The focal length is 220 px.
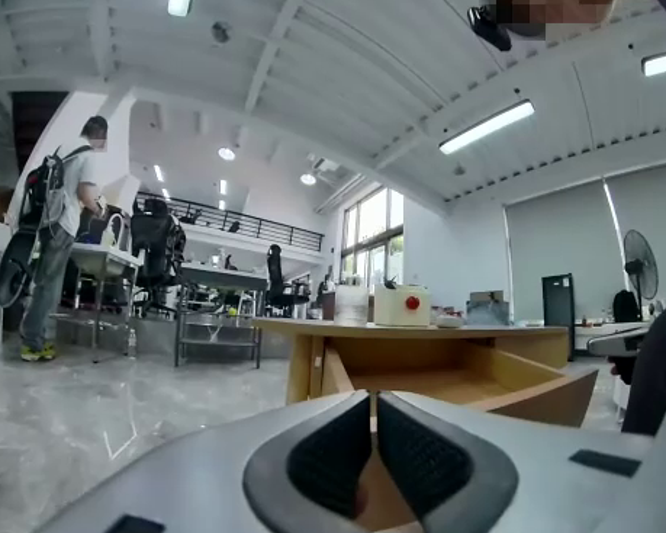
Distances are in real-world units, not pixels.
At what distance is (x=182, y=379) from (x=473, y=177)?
4.57 meters

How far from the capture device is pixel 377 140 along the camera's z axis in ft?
9.44

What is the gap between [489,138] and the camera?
7.677 ft

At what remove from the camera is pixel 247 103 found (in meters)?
2.23

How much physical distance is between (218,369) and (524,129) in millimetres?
4327

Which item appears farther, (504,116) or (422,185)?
(422,185)

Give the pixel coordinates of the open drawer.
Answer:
[491,376]

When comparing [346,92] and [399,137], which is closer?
[346,92]

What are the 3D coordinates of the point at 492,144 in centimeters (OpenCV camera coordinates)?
(218.2, -181.5, 242.0)

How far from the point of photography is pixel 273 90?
225.9 cm

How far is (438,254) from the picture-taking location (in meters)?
4.19

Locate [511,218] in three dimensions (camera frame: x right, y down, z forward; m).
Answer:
(3.077, -0.917, 3.051)

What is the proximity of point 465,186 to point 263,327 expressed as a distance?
171.69 inches

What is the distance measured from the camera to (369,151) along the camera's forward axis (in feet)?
10.32

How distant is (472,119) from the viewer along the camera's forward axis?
6.957 feet

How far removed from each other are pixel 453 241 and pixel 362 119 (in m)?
2.81

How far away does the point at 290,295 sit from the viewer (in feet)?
10.35

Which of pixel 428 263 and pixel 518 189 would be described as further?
pixel 428 263
